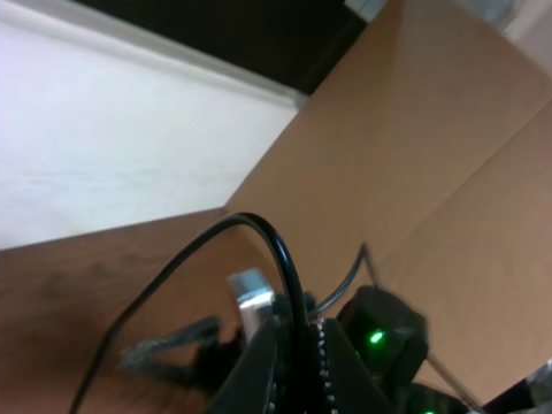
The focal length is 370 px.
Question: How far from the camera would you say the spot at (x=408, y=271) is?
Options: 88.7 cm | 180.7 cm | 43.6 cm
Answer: 88.7 cm

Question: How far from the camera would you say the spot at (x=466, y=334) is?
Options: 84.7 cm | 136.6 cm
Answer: 84.7 cm

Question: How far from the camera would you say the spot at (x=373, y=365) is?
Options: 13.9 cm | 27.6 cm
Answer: 27.6 cm

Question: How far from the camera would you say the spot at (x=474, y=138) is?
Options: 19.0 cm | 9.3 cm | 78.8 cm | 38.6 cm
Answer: 78.8 cm

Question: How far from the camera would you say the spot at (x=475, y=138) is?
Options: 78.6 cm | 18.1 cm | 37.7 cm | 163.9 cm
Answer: 78.6 cm

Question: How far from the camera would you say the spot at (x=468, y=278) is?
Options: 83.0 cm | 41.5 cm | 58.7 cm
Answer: 83.0 cm

